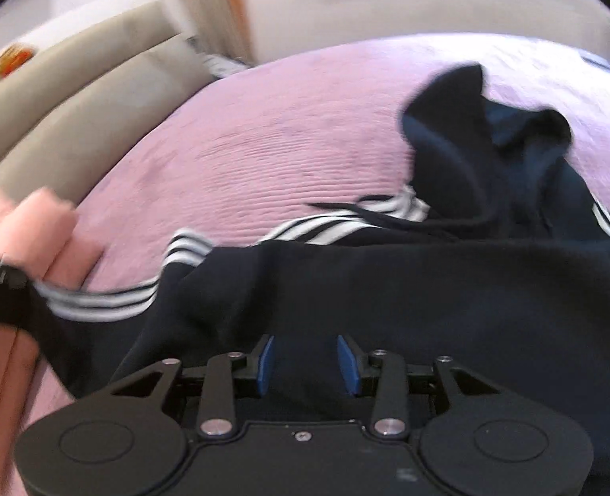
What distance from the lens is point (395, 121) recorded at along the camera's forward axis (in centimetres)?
39.7

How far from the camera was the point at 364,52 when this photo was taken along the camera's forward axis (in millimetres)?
796

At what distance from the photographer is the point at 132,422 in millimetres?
50

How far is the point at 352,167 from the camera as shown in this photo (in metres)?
0.345

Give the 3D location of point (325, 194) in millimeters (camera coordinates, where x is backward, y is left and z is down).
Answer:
(-324, -22, -59)

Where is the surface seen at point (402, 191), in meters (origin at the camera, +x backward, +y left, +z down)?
(-0.280, -0.096, -0.057)

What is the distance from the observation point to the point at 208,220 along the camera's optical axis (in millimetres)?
371

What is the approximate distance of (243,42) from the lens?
159.9cm

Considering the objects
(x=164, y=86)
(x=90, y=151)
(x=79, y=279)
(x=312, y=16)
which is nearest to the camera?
(x=79, y=279)

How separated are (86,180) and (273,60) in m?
1.473

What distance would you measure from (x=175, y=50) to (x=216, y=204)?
1.274 metres

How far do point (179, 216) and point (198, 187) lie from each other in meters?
0.067

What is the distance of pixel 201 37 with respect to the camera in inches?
60.72

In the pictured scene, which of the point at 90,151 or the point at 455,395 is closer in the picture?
the point at 455,395

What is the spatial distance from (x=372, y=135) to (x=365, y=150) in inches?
1.59

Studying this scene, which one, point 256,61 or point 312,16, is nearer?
point 312,16

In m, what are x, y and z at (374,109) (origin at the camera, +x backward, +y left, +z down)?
(-0.446, -0.114, -0.232)

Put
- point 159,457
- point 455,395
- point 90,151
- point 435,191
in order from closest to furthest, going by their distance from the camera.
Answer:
point 159,457, point 455,395, point 435,191, point 90,151

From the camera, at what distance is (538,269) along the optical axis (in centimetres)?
15.6

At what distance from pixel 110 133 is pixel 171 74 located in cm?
46.5

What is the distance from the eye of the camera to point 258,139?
1.640ft

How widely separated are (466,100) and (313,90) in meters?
0.448

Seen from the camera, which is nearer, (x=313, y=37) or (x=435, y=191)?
(x=435, y=191)
